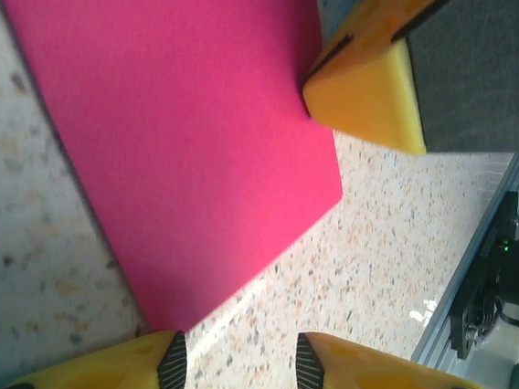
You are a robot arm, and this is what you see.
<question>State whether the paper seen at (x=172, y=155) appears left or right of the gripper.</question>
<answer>left</answer>
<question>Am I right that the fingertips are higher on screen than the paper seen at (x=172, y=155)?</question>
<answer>no</answer>
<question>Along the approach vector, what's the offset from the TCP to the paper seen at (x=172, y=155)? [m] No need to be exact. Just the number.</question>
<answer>0.02</answer>
